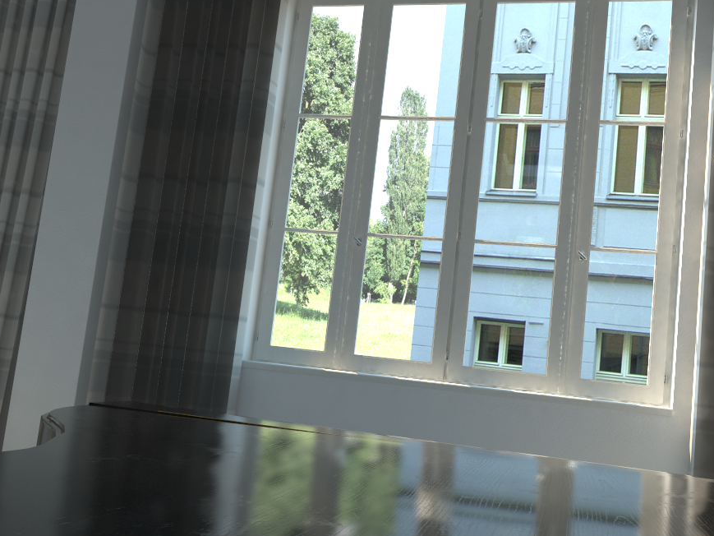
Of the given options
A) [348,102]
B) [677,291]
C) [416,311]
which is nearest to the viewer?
[677,291]

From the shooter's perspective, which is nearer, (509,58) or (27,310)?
(509,58)

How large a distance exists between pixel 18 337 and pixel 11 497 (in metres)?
3.65

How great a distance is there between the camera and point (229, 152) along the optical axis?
147 inches

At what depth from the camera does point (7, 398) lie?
12.8 ft

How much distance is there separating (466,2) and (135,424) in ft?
9.93

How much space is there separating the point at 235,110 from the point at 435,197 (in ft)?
3.68

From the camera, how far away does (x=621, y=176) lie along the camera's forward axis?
3338mm

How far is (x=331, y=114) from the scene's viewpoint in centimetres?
377

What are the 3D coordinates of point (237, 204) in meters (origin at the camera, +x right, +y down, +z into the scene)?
(-0.58, -0.31, 3.59)

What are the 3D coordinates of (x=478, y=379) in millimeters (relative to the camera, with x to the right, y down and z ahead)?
(566, 518, 3363)

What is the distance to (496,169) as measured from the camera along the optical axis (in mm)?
3500

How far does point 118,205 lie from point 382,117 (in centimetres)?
142

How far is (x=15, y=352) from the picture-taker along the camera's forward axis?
3940 millimetres

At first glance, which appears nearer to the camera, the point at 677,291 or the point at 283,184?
the point at 677,291

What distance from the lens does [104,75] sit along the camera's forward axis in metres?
3.91

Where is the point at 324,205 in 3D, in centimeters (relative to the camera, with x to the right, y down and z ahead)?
(-17, -32, 371)

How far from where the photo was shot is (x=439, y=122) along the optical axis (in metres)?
3.61

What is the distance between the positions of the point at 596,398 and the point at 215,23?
2.63m

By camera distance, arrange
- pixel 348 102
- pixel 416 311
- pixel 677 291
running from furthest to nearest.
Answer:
pixel 348 102 > pixel 416 311 > pixel 677 291

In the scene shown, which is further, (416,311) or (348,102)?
(348,102)

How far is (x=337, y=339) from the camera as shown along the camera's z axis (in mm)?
3565

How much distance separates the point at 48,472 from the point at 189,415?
0.77m
